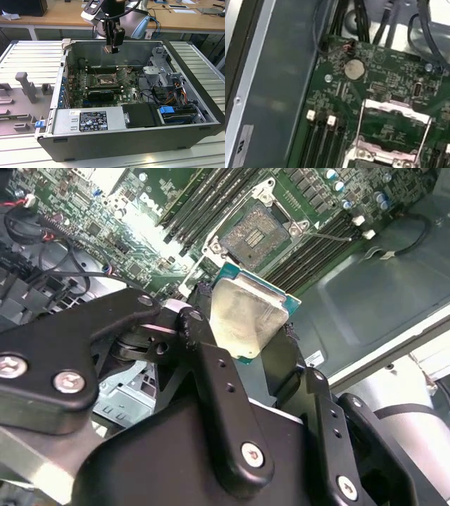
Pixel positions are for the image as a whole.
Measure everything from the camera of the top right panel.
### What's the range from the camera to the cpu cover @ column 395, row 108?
Around 0.33 meters.

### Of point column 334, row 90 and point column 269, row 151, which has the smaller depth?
Point column 269, row 151.

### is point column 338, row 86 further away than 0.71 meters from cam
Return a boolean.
False

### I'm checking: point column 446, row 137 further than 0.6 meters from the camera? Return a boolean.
False

